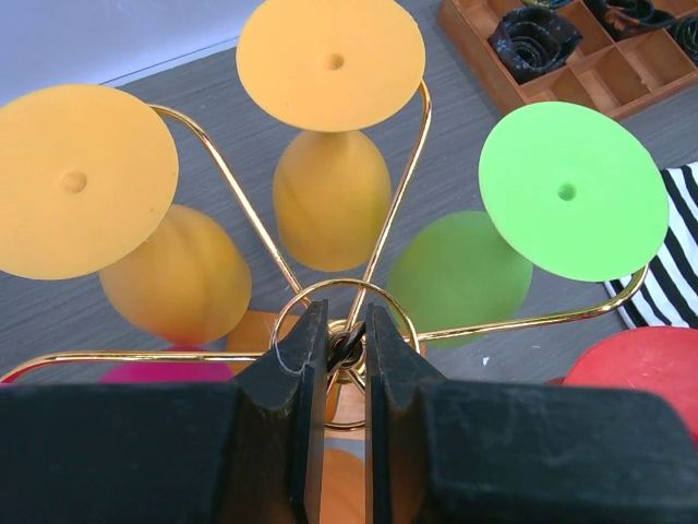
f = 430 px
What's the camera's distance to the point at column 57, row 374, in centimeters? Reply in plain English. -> The point at column 57, row 374 lies at roughly 44.1 centimeters from the camera.
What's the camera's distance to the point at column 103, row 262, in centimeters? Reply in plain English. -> The point at column 103, row 262 lies at roughly 13.3 centimeters from the camera.
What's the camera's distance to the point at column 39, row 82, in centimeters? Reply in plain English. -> The point at column 39, row 82 lies at roughly 51.0 centimeters from the camera.
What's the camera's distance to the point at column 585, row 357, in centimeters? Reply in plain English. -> The point at column 585, row 357 lies at roughly 14.4 centimeters from the camera.
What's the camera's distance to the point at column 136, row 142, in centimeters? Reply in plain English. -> The point at column 136, row 142 lies at roughly 14.7 centimeters from the camera.
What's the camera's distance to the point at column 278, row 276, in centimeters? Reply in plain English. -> The point at column 278, row 276 lies at roughly 49.2 centimeters from the camera.
